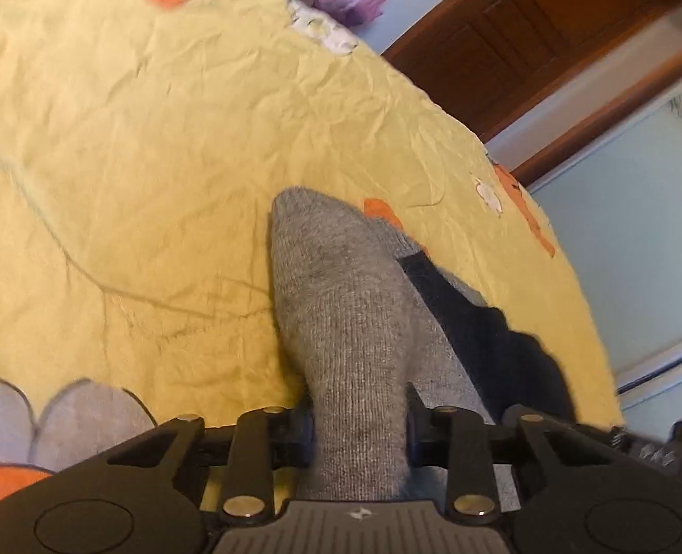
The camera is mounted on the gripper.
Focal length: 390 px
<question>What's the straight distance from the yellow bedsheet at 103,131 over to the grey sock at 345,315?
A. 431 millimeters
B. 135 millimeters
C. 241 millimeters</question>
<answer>B</answer>
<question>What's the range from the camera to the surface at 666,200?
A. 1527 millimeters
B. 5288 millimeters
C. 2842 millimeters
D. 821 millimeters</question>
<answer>D</answer>
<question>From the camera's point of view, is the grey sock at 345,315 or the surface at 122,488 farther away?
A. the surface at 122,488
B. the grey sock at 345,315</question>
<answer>B</answer>
